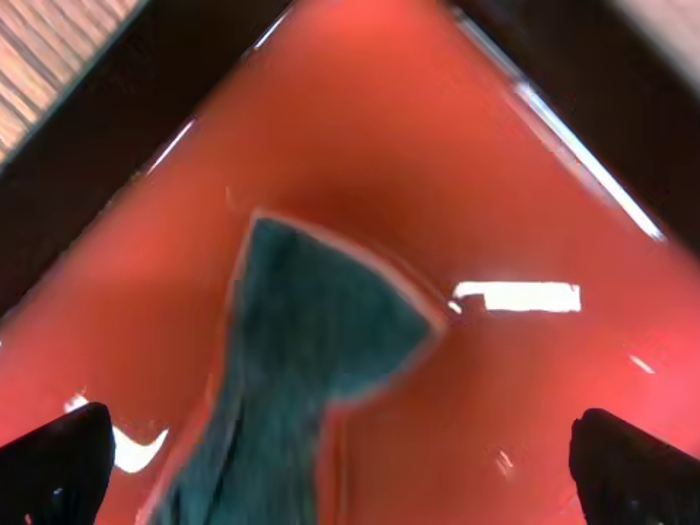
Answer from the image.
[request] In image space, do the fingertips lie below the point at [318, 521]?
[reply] no
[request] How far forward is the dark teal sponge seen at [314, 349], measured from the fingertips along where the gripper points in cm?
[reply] 3.6
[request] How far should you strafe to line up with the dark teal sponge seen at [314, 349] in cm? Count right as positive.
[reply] -0.8
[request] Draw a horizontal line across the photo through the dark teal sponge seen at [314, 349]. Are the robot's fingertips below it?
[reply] yes
